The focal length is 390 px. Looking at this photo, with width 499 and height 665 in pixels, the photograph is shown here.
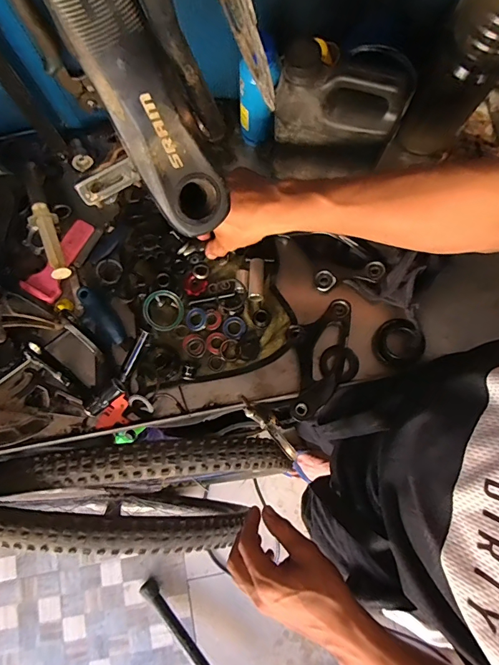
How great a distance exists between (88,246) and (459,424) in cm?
48.4

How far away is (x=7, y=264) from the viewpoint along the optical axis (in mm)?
534

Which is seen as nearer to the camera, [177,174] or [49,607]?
[177,174]

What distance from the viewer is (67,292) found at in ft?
1.739

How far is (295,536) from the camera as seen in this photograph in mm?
415

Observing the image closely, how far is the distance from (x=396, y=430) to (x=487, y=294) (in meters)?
0.257

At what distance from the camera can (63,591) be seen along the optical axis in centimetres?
124.9

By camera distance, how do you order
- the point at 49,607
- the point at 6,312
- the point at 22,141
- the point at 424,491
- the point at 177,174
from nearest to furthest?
1. the point at 177,174
2. the point at 424,491
3. the point at 6,312
4. the point at 22,141
5. the point at 49,607

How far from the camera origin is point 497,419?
0.923 feet

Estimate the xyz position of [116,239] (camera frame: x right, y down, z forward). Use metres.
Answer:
(-0.183, -0.129, 0.545)

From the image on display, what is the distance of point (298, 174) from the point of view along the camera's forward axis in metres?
0.518

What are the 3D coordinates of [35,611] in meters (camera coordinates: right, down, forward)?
(-0.660, 0.858, 1.215)

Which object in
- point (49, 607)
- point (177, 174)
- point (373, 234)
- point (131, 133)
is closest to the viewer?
point (131, 133)

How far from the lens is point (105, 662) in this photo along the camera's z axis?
118.1cm

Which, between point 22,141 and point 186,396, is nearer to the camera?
point 186,396

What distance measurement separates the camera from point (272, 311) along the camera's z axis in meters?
0.515

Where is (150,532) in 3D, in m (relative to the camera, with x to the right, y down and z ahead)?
(-0.168, 0.337, 0.665)

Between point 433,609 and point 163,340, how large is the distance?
39.0 centimetres

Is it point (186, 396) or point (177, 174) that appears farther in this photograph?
point (186, 396)

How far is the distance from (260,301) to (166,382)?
15.9cm

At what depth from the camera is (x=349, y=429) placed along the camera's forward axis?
486mm

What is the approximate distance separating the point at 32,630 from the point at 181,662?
0.466 meters

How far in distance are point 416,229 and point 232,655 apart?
4.427ft
